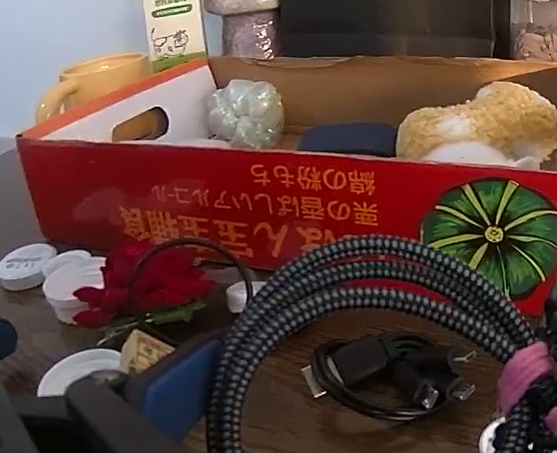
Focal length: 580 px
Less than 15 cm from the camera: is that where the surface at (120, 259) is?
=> no
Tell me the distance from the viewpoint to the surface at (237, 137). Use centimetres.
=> The camera is separated from the surface at (237, 137) by 45.7 cm.
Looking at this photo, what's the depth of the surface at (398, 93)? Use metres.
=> The depth of the surface at (398, 93) is 0.443 m.
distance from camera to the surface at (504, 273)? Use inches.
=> The surface at (504, 273) sits 9.0 in from the camera.
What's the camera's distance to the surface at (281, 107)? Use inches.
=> The depth of the surface at (281, 107) is 18.7 in.
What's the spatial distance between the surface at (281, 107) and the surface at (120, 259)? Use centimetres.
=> The distance separating the surface at (281, 107) and the surface at (120, 259) is roughly 25.8 cm.
